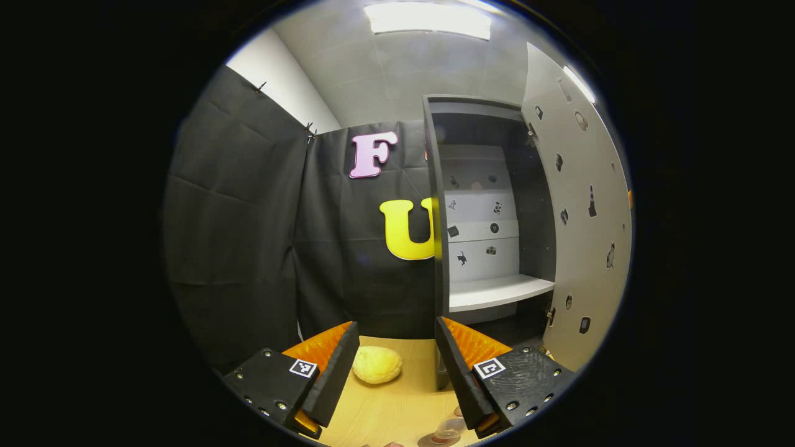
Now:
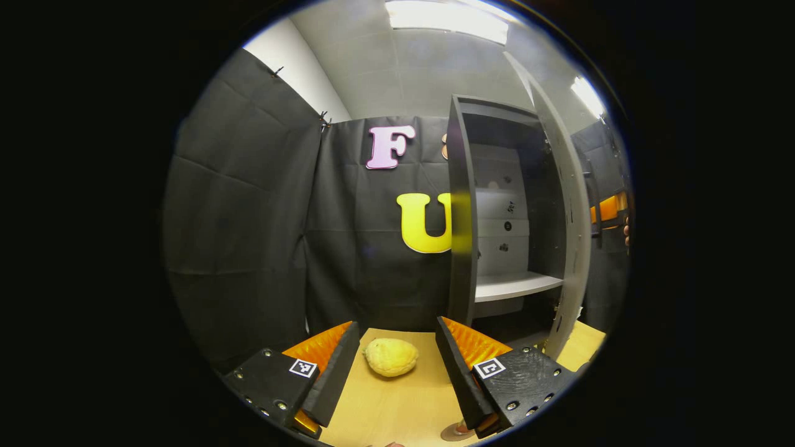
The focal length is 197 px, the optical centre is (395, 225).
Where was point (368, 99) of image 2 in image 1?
[354, 107]
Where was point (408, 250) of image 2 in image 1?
[393, 258]
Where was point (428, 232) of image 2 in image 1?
[412, 238]
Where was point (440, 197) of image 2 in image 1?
[423, 202]
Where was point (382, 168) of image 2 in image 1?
[365, 176]
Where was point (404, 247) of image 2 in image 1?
[388, 255]
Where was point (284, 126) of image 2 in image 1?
[269, 140]
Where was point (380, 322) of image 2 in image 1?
[369, 329]
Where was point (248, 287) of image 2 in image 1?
[241, 297]
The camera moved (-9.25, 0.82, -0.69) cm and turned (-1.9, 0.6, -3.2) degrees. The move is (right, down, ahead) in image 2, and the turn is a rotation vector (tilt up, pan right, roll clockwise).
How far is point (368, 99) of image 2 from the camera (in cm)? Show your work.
Same point in image 1: (354, 107)
Lens distortion: too large to triangulate
Depth ~ 251.3 cm
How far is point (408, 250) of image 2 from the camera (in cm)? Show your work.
Same point in image 1: (393, 258)
Lens distortion: small
With the camera's turn undone = (393, 258) rotated by (1.9, -0.6, 3.2) degrees = (389, 251)
Shift in x = 389 - 408 = -19 px
Pixels from centre = 389 - 395 = -6 px
Depth = (focal length * move right - pixels from centre * move ahead) / shift = (197 * (-9.25) - (-6) * (-0.69)) / (-19) = (-1822.25 - 4.14) / (-19) = -1826.39 / (-19) = 96.1 cm
